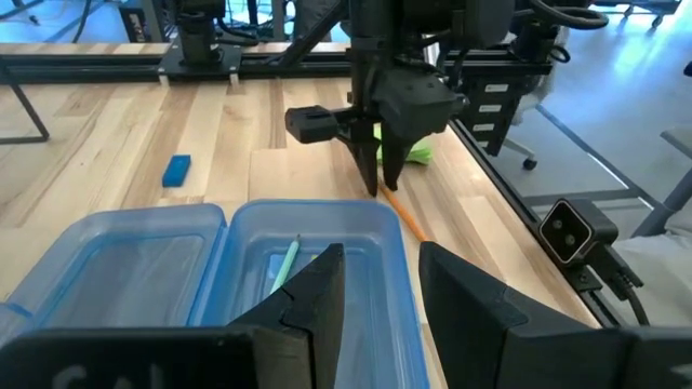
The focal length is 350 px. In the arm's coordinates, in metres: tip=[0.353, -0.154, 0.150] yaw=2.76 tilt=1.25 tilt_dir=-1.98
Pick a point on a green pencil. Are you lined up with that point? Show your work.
Green pencil: at (294, 246)
Going straight down, the gripper lands: below the image
Error right in the image ≈ -0.049 m
Error up in the image ≈ 0.145 m
Image right, in the arm's axes = (cos(yaw), sin(yaw)) = (cos(2.76), sin(2.76)) = (-0.928, 0.372)
Image up, in the arm's axes = (-sin(yaw), cos(yaw)) = (-0.372, -0.928)
Move = error right · image right + error up · image up = -0.049 · (-0.928, 0.372) + 0.145 · (-0.372, -0.928) = (-0.008, -0.153) m
Goal = tip + move = (0.353, -0.154) + (-0.008, -0.153) = (0.345, -0.307) m
Distance to move = √((-0.008)² + (-0.153)²) = 0.153 m
Lined up (within 0.02 m)? 0.153 ≥ 0.02, so no
